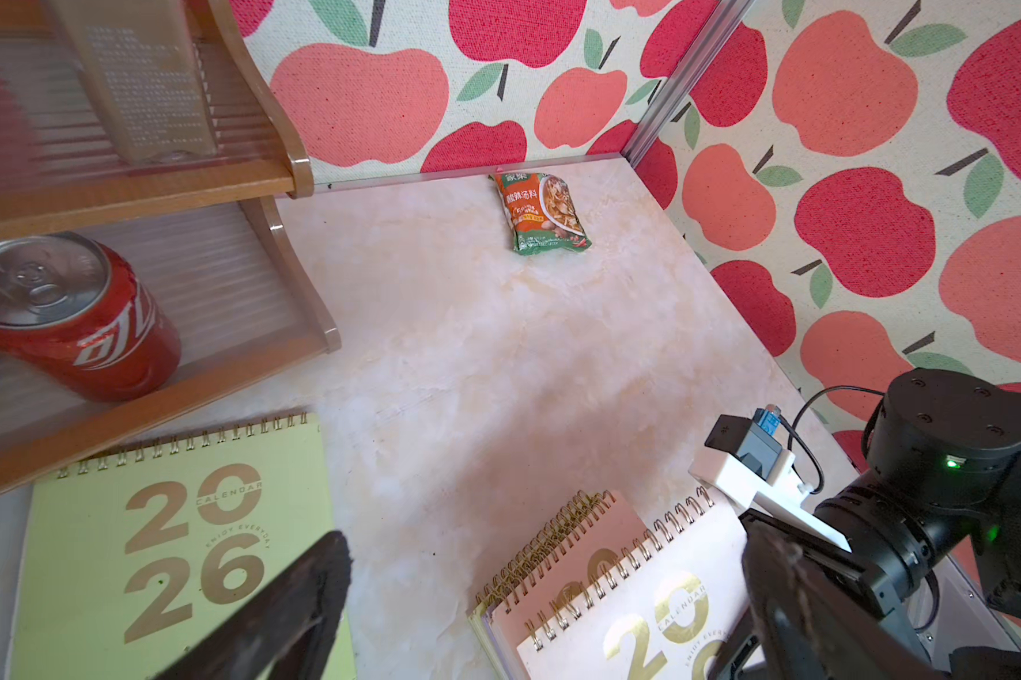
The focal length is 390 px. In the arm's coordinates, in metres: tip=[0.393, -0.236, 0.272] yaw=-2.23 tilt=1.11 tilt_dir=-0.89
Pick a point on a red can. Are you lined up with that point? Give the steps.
Red can: pixel (91, 292)
Spot straight below the gripper: (399, 584)
Offset right in the image: about -0.190 m
Offset up in the image: about 0.112 m
Image right, in the arm's axes = (cos(yaw), sin(yaw)) = (cos(-2.23), sin(-2.23)) = (-0.612, -0.790)
Image up, in the arm's axes = (-sin(yaw), cos(yaw)) = (0.790, -0.612)
Move = offset right * image right + offset up * image up = -0.190 * (-0.612, -0.790) + 0.112 * (0.790, -0.612) = (0.205, 0.082) m
Target = tip + move = (0.393, -0.236) + (0.205, 0.082) = (0.598, -0.154) m
Length of the move = sqrt(0.205^2 + 0.082^2) = 0.221 m
Lined up (within 0.02 m)? 0.221 >= 0.02, so no
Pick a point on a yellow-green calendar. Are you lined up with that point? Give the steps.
Yellow-green calendar: pixel (164, 527)
Spot straight below the gripper: (399, 584)
Offset right in the image: about -0.154 m
Offset up in the image: about 0.027 m
Image right, in the arm's axes = (cos(yaw), sin(yaw)) = (cos(-2.23), sin(-2.23)) = (-0.612, -0.790)
Image up, in the arm's axes = (-sin(yaw), cos(yaw)) = (0.790, -0.612)
Move = offset right * image right + offset up * image up = -0.154 * (-0.612, -0.790) + 0.027 * (0.790, -0.612) = (0.116, 0.105) m
Target = tip + move = (0.393, -0.236) + (0.116, 0.105) = (0.509, -0.131) m
Length of the move = sqrt(0.116^2 + 0.105^2) = 0.156 m
Lined up (within 0.02 m)? 0.156 >= 0.02, so no
